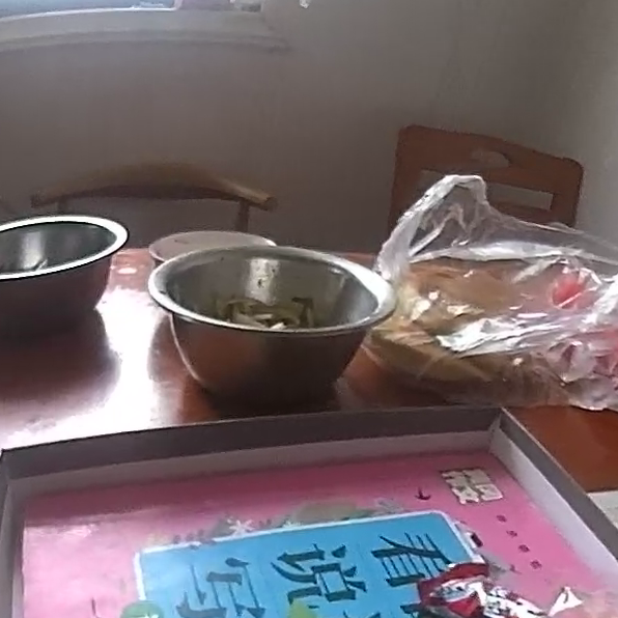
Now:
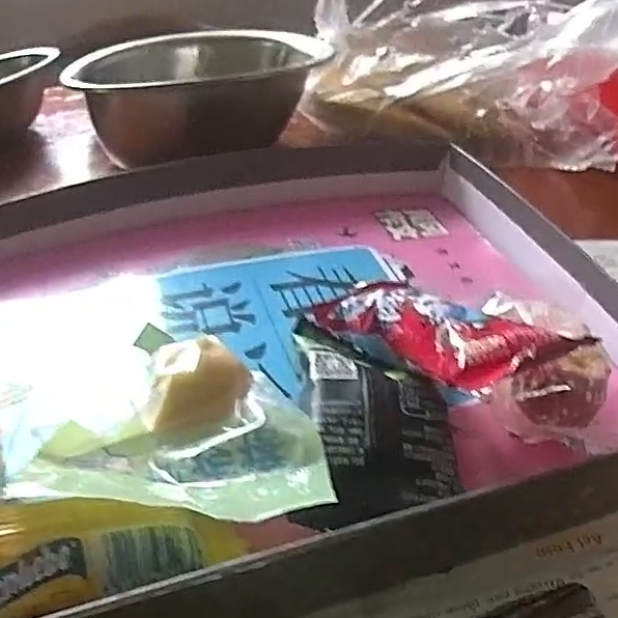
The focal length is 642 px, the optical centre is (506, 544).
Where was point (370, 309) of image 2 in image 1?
[472, 600]
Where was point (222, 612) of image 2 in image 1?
out of view
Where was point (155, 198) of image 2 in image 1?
[252, 446]
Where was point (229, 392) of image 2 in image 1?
out of view
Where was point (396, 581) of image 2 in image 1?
out of view
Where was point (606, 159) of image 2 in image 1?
out of view
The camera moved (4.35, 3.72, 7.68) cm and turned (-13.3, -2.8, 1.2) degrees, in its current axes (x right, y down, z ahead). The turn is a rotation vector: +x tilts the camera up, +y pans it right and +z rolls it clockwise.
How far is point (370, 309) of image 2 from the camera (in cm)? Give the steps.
Same point in image 1: (472, 600)
Lens distortion: too large to triangulate
Estimated depth: about 19.8 cm
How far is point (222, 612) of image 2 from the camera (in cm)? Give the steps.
Same point in image 1: out of view, so can't triangulate
Estimated depth: about 14.0 cm
